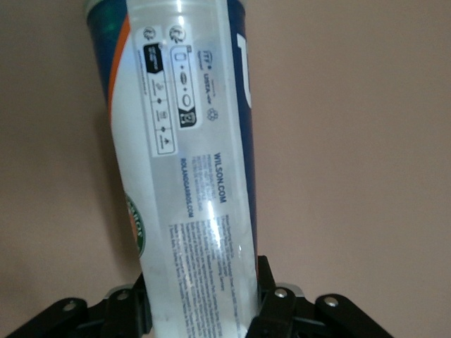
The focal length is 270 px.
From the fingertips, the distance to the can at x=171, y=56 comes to 12 centimetres.
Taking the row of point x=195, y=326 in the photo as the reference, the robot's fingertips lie above it.
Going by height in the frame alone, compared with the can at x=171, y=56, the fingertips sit lower.
